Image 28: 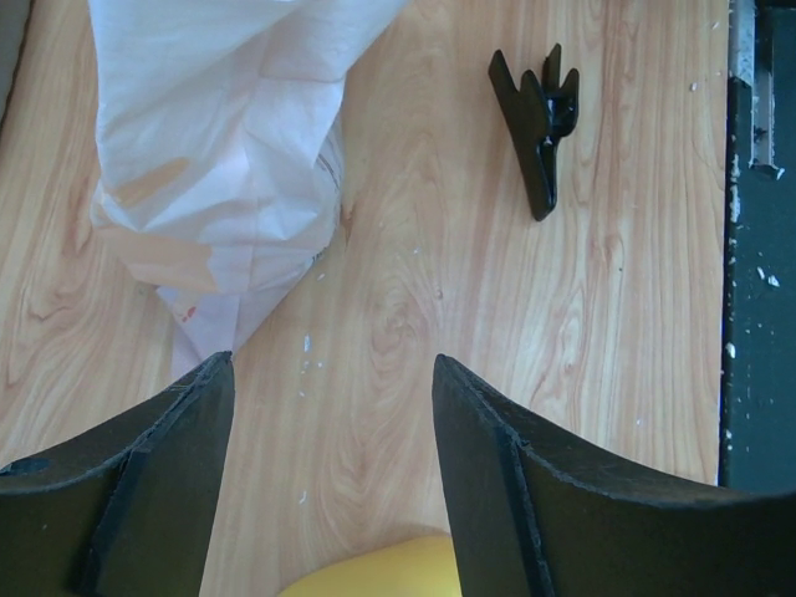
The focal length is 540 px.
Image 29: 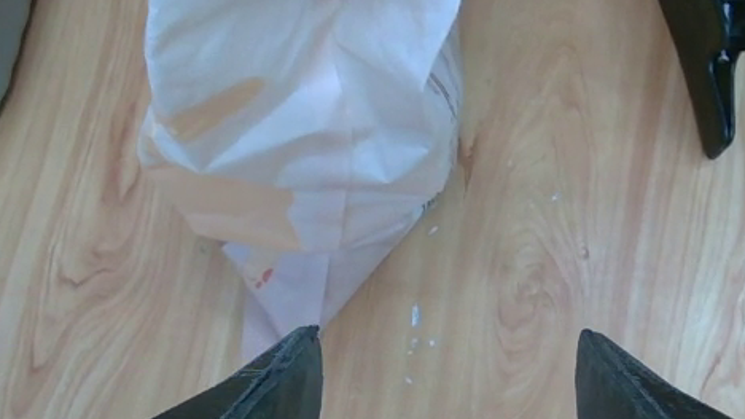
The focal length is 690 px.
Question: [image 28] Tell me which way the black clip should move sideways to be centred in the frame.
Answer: left

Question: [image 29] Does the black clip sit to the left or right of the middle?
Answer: right

